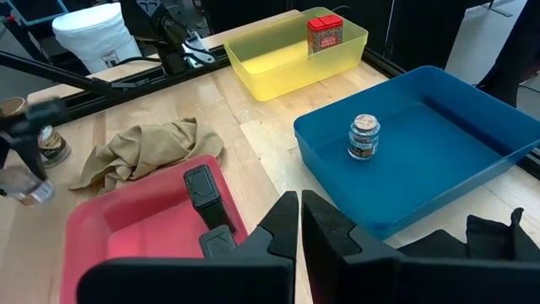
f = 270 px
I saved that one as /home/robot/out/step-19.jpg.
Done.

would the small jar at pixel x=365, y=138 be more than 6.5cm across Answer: no
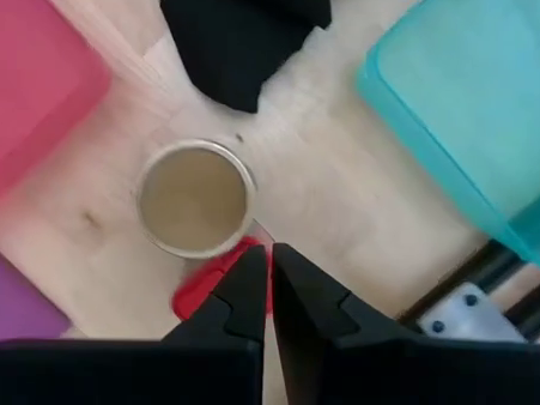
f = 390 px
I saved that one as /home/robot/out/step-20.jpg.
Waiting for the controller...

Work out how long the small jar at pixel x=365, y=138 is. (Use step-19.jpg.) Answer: ~6.6cm
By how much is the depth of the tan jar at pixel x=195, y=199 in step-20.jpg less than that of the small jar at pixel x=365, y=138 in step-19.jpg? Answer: 18.0cm
